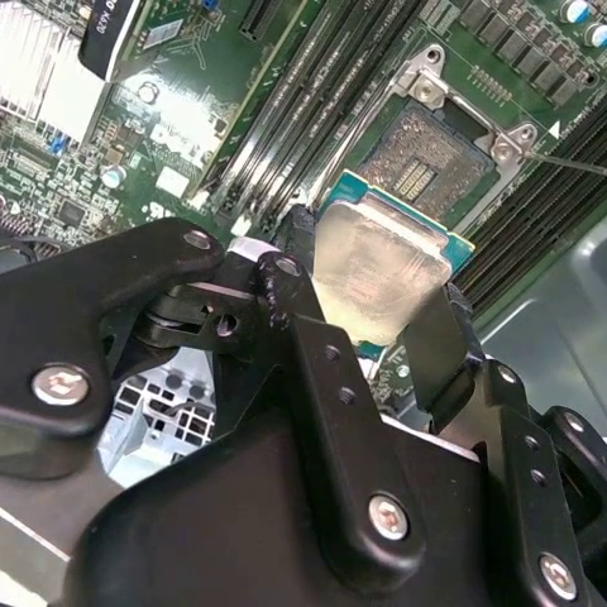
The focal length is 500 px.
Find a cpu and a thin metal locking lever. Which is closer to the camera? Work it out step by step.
Cpu: pixel (377, 264), depth ~ 14.6 cm
Thin metal locking lever: pixel (592, 168), depth ~ 23.4 cm
Depths: 14.6 < 23.4
Answer: cpu
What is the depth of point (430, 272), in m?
0.147
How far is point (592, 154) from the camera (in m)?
0.229
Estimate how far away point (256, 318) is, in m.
0.107
